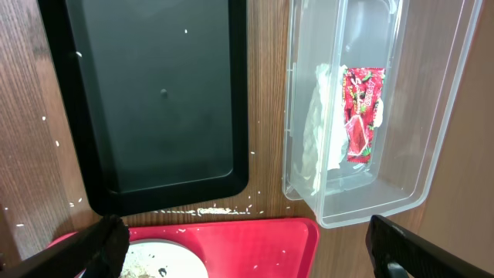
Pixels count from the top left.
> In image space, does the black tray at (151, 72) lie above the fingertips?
Yes.
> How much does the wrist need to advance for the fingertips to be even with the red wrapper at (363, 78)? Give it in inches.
~10.5 in.
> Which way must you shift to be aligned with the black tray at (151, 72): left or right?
Left.
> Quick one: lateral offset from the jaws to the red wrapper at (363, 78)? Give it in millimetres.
155 mm to the right.
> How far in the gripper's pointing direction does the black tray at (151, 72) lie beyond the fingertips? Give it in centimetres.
~22.0 cm.
